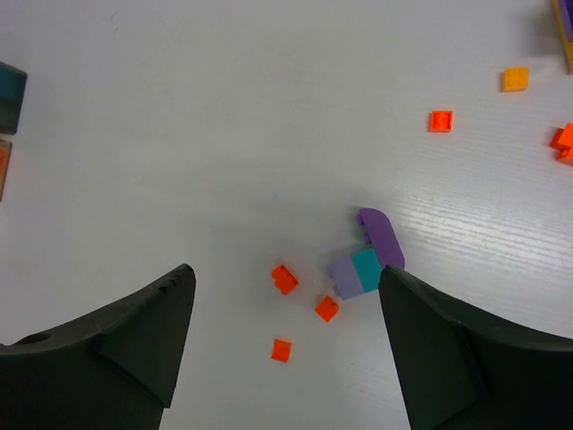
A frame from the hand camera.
Question: How much farther off is the spot at pixel [119, 97] than the spot at pixel [460, 397]? No need to be exact. Reply in plain English.
Answer: About 29 cm further away.

Question: ok so the spot at pixel [118, 357] and the spot at pixel [17, 141], which one is further away from the camera in this shot
Reply in plain English.
Answer: Looks like the spot at pixel [17, 141].

Question: how far away is the spot at pixel [466, 271] from the camera in this shot
No need to be exact. Reply in plain English.
Answer: It's roughly 29 cm from the lens.

Question: camera to the spot at pixel [268, 197] distance pls
No need to be exact. Reply in plain English.
Answer: I'd estimate 33 cm.

Question: Depth reading at the spot at pixel [306, 314]? No need to be exact. Reply in plain English.
Answer: It's 32 cm away.

